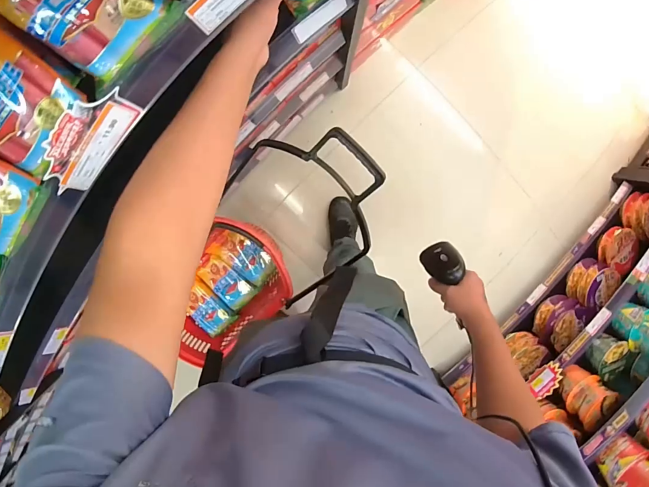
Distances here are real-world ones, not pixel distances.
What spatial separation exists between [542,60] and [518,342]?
1.217m

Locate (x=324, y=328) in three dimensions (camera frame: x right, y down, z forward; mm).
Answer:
(0, 97, 418)

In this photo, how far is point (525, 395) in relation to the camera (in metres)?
0.416

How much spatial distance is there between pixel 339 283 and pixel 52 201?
1.222 feet

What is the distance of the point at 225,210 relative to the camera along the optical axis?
121.7 centimetres

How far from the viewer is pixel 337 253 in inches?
47.85

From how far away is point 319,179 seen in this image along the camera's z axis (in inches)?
48.30

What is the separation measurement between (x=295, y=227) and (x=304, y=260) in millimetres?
118

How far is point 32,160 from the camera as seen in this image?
24.5 centimetres

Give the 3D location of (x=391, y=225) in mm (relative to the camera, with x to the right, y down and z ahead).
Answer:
(248, -68, 1359)

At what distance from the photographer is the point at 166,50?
10.39 inches

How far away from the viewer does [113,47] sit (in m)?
0.225

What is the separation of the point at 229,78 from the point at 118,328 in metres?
0.239

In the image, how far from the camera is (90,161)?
0.948ft

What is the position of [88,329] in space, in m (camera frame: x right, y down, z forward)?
(-0.182, 0.067, 0.239)

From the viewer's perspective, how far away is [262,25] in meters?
0.336

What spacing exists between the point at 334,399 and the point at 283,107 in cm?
72.9
